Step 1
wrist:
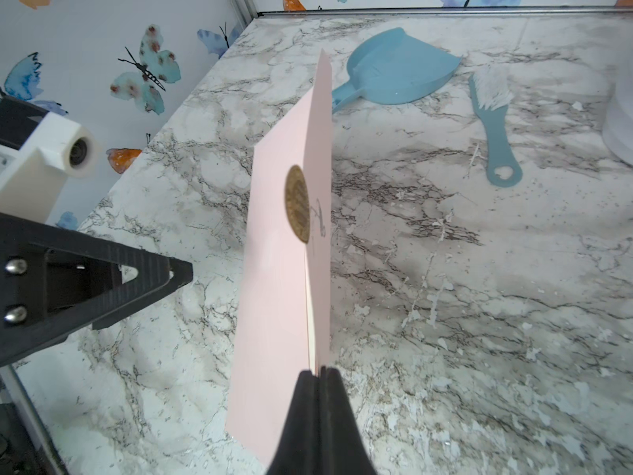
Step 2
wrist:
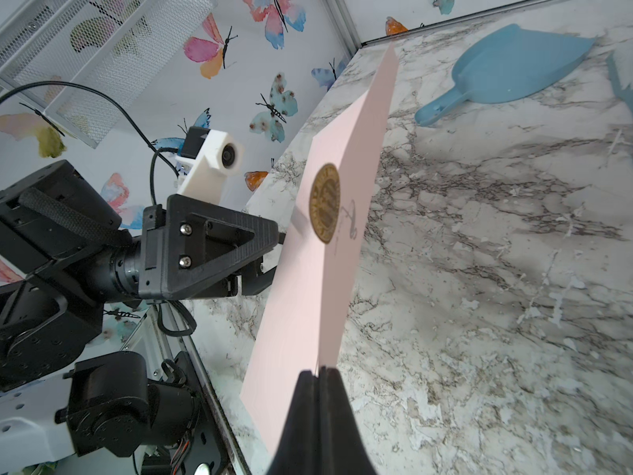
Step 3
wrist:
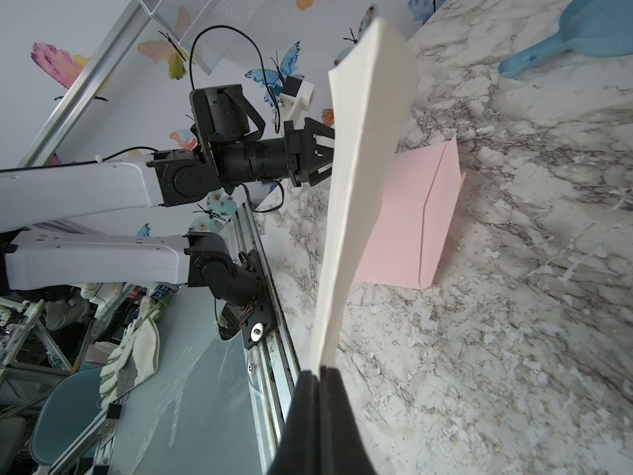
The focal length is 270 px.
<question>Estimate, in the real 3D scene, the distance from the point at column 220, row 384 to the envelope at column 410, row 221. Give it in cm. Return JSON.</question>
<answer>{"value_cm": 39.6}</answer>
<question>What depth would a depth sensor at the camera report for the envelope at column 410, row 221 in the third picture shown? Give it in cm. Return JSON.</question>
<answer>{"value_cm": 37.1}</answer>
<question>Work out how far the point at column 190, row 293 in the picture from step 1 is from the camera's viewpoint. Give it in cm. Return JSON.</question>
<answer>{"value_cm": 31.7}</answer>
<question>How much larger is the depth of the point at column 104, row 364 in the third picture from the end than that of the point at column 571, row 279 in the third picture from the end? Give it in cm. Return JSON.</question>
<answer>{"value_cm": 8.2}</answer>
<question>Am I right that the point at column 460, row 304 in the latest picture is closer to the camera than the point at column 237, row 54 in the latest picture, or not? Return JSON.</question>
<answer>{"value": true}</answer>
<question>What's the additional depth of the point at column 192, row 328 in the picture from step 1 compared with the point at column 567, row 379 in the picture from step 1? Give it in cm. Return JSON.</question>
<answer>{"value_cm": 9.7}</answer>
